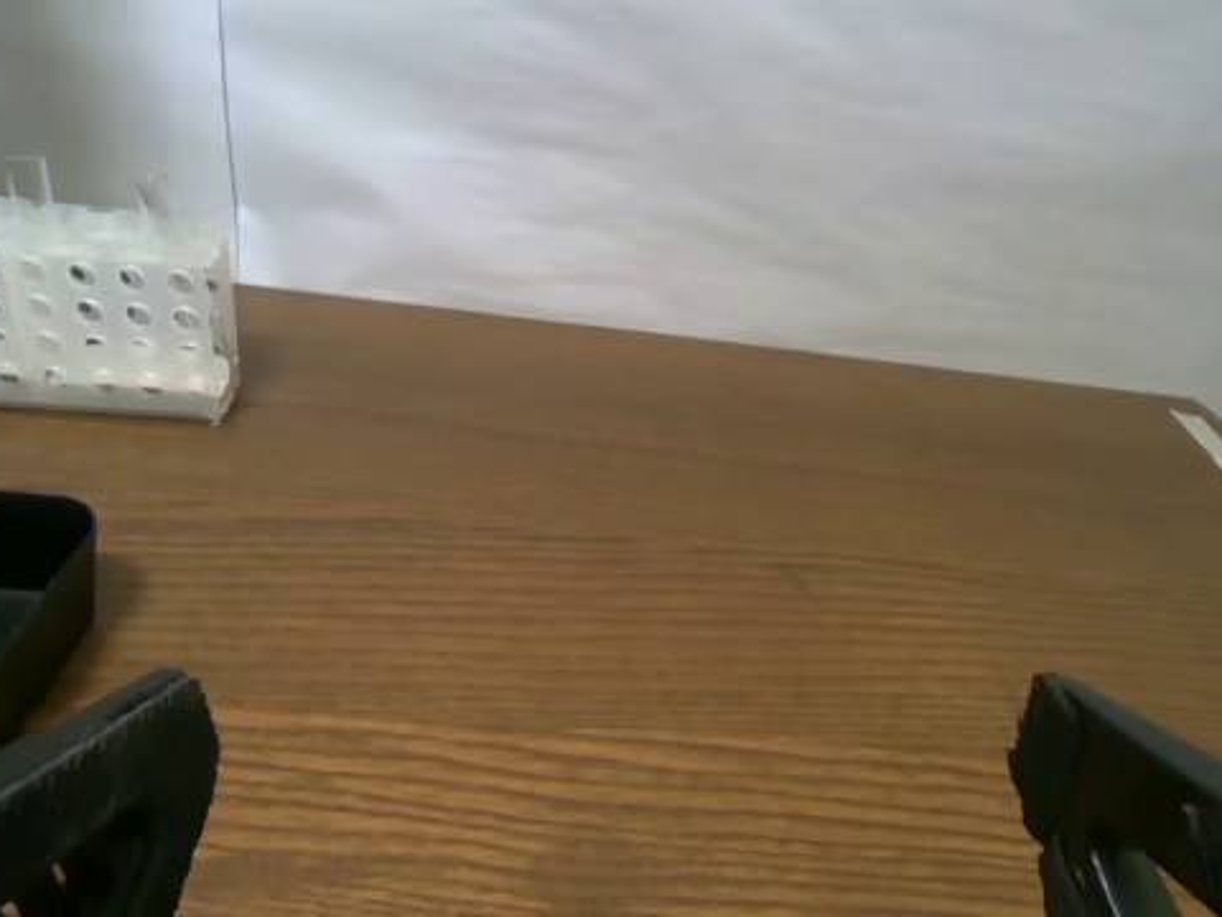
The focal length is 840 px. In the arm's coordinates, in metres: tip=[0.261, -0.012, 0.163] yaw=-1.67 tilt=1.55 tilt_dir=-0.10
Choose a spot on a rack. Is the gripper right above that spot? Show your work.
Rack: at (19, 301)
Going straight down, the gripper lands: below the picture
Error right in the picture ≈ -0.288 m
Error up in the picture ≈ 0.316 m
Picture right, in the arm's axes = (cos(yaw), sin(yaw)) = (cos(-1.67), sin(-1.67)) = (-0.099, -0.995)
Picture up, in the arm's axes = (-sin(yaw), cos(yaw)) = (0.995, -0.099)
Move = error right × picture right + error up × picture up = -0.288 × (-0.099, -0.995) + 0.316 × (0.995, -0.099) = (0.343, 0.255) m
Target = tip + move = (0.261, -0.012) + (0.343, 0.255) = (0.604, 0.243) m
Length of the move = √(0.343² + 0.255²) = 0.427 m
Lined up (within 0.02 m)? 0.427 ≥ 0.02, so no
